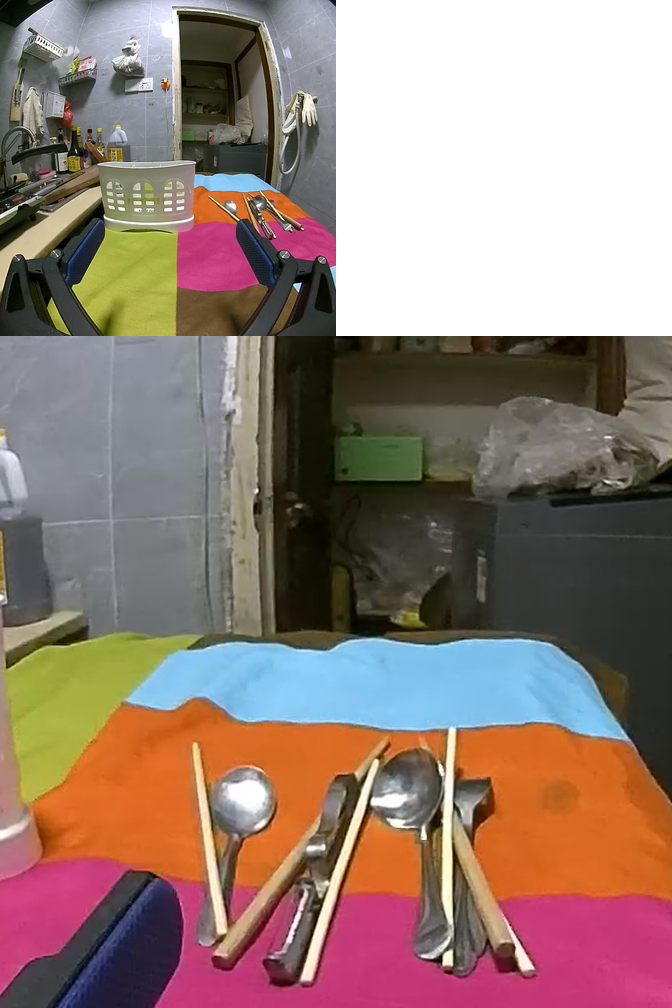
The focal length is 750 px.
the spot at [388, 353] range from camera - 2.0 meters
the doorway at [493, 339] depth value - 2.0 meters
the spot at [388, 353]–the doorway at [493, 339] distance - 0.3 meters
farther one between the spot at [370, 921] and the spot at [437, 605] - the spot at [437, 605]
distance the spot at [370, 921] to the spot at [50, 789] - 0.2 meters
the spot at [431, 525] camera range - 2.1 meters
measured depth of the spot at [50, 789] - 0.4 meters
